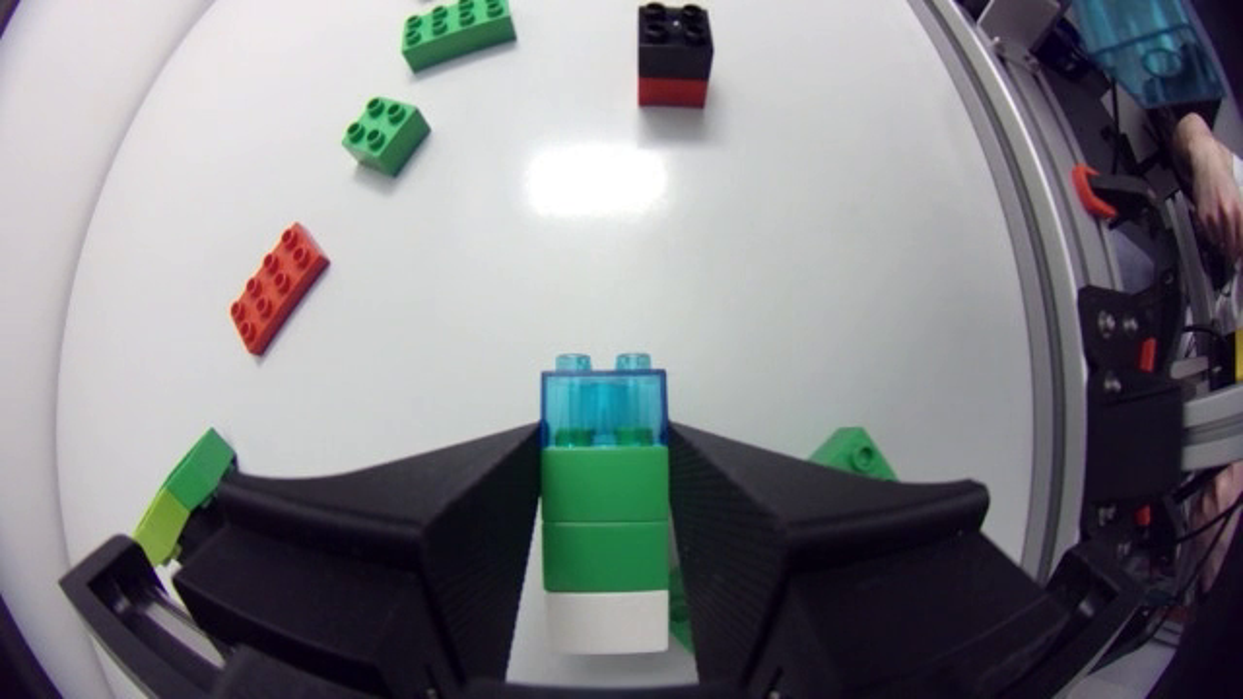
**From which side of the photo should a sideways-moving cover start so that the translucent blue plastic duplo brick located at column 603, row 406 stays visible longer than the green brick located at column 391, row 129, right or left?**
Left.

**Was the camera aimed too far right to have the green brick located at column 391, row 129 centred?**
Yes.

